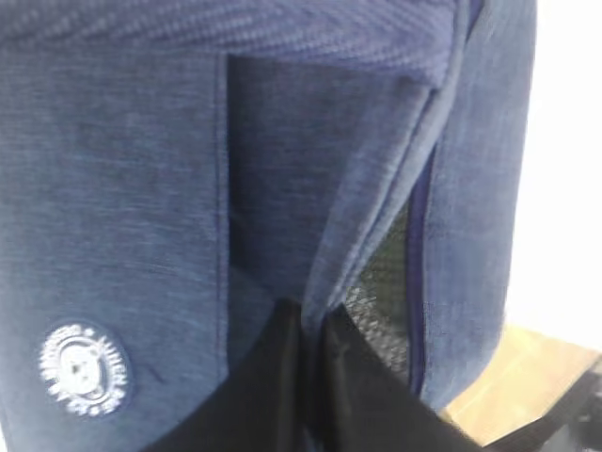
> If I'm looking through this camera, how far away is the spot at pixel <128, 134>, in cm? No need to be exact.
Somewhere near 11 centimeters.
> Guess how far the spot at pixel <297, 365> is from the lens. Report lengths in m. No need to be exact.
Looks like 0.09 meters.
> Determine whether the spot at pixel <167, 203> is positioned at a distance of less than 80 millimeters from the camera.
Nope
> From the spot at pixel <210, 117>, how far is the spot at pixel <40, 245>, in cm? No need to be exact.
About 5 centimeters.
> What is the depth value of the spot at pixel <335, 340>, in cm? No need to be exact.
Estimated at 9 centimeters.
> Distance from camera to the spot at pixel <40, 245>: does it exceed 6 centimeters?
Yep
